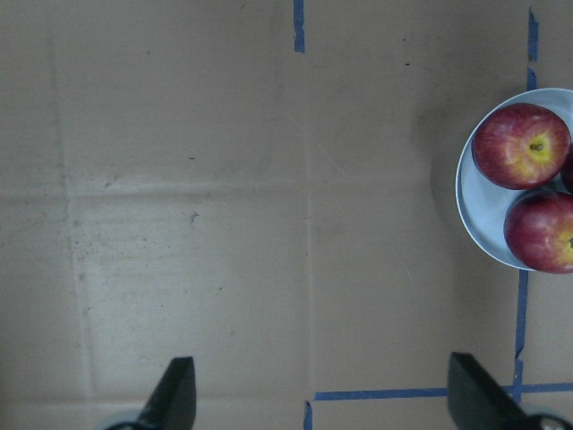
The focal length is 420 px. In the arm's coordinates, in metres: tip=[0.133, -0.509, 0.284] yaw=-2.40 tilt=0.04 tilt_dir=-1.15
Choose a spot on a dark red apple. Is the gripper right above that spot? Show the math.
Dark red apple: pixel (538, 226)
Spot straight below the gripper: (298, 252)
Error right in the image: about 0.220 m
Error up in the image: about 0.029 m
Image right, in the arm's axes = (cos(yaw), sin(yaw)) = (cos(-2.40), sin(-2.40)) = (-0.737, -0.675)
Image up, in the arm's axes = (-sin(yaw), cos(yaw)) = (0.675, -0.737)
Move = error right * image right + error up * image up = 0.220 * (-0.737, -0.675) + 0.029 * (0.675, -0.737) = (-0.143, -0.170) m
Goal = tip + move = (0.133, -0.509) + (-0.143, -0.170) = (-0.010, -0.679) m
Distance to move = sqrt((-0.143)^2 + (-0.170)^2) = 0.222 m
Lined up (within 0.02 m)? 0.222 >= 0.02, so no
